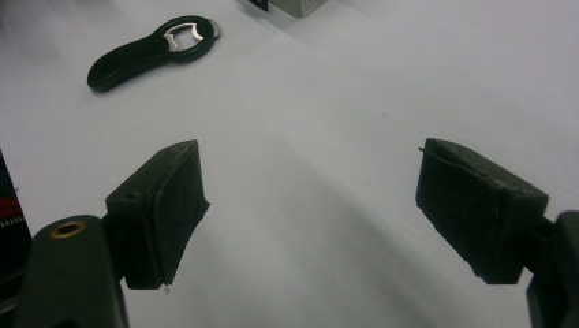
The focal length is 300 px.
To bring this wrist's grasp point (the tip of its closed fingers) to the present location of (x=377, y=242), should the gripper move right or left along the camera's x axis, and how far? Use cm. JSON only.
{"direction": "right", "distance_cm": 3.0}

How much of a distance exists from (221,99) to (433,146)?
0.14 meters

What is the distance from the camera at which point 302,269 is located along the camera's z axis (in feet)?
0.43

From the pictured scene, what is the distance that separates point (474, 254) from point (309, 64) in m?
0.15

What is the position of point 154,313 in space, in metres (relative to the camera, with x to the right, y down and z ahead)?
(-0.060, 0.067, 0.131)

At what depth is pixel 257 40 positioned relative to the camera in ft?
0.68

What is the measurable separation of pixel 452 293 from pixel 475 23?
16.0cm

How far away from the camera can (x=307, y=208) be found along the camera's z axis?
0.470ft

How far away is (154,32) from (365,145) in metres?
0.17

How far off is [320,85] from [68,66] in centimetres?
20.2

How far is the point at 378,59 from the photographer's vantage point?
0.594 feet

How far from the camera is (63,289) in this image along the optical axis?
0.05 meters

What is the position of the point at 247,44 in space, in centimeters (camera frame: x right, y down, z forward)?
(-2.9, -8.4, 20.8)

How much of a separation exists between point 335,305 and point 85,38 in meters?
0.28

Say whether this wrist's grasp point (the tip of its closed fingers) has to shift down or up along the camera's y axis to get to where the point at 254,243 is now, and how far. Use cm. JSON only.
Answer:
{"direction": "down", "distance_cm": 3.1}

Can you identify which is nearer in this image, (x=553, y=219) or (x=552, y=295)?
(x=552, y=295)

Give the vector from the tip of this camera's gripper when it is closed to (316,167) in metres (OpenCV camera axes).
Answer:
(0.005, -0.005, 0.041)

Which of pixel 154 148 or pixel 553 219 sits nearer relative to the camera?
pixel 553 219

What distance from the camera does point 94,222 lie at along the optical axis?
6.8 cm

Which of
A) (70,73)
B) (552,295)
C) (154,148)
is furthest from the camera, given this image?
(70,73)

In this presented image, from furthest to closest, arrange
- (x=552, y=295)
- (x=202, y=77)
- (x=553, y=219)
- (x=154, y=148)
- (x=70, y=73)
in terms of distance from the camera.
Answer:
1. (x=70, y=73)
2. (x=202, y=77)
3. (x=154, y=148)
4. (x=553, y=219)
5. (x=552, y=295)

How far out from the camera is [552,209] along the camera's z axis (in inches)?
4.92

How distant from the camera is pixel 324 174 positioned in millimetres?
150

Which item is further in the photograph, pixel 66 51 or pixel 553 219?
pixel 66 51

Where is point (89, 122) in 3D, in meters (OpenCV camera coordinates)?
(-0.135, -0.028, 0.199)

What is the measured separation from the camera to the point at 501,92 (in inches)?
6.14

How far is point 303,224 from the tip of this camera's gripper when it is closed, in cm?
3.5
